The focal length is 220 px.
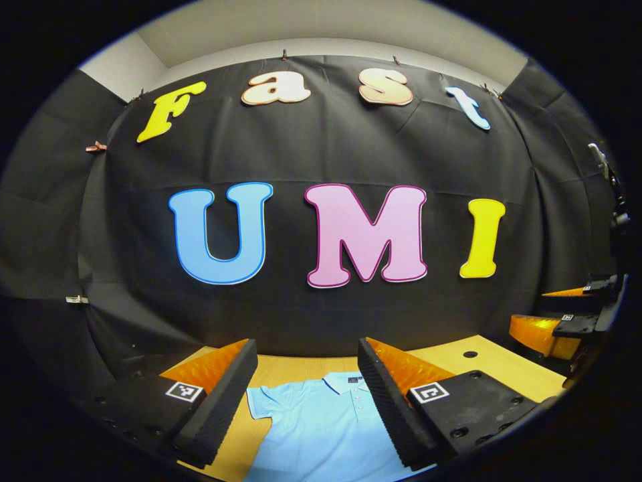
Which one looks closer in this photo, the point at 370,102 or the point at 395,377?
the point at 395,377

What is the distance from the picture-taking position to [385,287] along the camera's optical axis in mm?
597

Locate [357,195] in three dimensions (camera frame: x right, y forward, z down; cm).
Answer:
(10.0, 58.1, -14.1)

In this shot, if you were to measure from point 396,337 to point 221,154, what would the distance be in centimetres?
87.9

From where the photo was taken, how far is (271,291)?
23.07 inches

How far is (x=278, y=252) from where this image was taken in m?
0.58

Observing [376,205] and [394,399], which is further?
[376,205]

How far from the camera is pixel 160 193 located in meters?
0.56

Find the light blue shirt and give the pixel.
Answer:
[324,428]

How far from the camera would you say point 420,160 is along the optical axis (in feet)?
1.90

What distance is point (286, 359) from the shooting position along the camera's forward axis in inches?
25.76

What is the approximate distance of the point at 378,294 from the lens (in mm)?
599

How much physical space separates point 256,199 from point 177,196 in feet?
0.91

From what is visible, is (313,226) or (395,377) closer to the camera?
(395,377)

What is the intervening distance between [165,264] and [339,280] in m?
0.56

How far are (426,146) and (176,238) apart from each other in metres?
0.85

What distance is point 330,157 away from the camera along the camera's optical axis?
0.58m

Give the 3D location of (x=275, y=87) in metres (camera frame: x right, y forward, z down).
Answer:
(-0.161, 0.587, -0.641)
